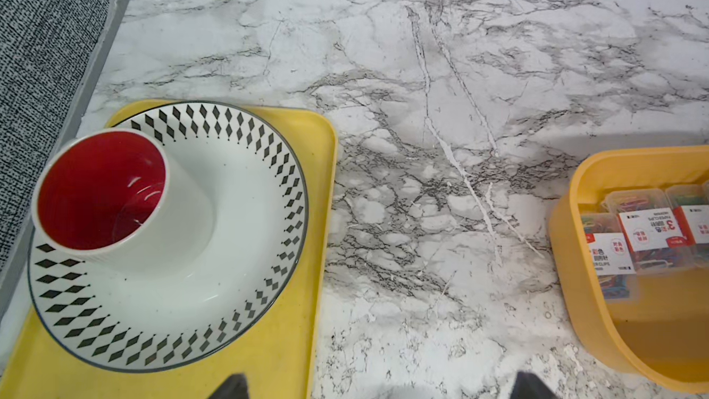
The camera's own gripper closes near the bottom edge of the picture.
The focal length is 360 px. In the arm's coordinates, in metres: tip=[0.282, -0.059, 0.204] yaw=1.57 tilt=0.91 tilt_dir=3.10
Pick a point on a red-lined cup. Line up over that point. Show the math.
Red-lined cup: at (122, 209)
Going straight down, the gripper lands at: (362, 376)
Error right in the image ~ -0.187 m
Error up in the image ~ 0.109 m
Image right, in the arm's axes = (cos(yaw), sin(yaw)) = (cos(1.57), sin(1.57)) = (0.001, 1.000)
Image up, in the arm's axes = (-sin(yaw), cos(yaw)) = (-1.000, 0.001)
Move = error right * image right + error up * image up = -0.187 * (0.001, 1.000) + 0.109 * (-1.000, 0.001) = (-0.109, -0.187) m
Target = tip + move = (0.282, -0.059) + (-0.109, -0.187) = (0.173, -0.246) m
Length of the move = sqrt((-0.109)**2 + (-0.187)**2) = 0.216 m
Lined up to begin with (within 0.02 m)? 0.216 >= 0.02, so no
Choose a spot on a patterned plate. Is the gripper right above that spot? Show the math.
Patterned plate: at (132, 324)
Going straight down, the gripper lands at: (362, 376)
Error right in the image ~ -0.169 m
Error up in the image ~ 0.032 m
Image right, in the arm's axes = (cos(yaw), sin(yaw)) = (cos(1.57), sin(1.57)) = (0.001, 1.000)
Image up, in the arm's axes = (-sin(yaw), cos(yaw)) = (-1.000, 0.001)
Move = error right * image right + error up * image up = -0.169 * (0.001, 1.000) + 0.032 * (-1.000, 0.001) = (-0.032, -0.169) m
Target = tip + move = (0.282, -0.059) + (-0.032, -0.169) = (0.250, -0.228) m
Length of the move = sqrt((-0.032)**2 + (-0.169)**2) = 0.172 m
Lined up (within 0.02 m)? 0.172 >= 0.02, so no
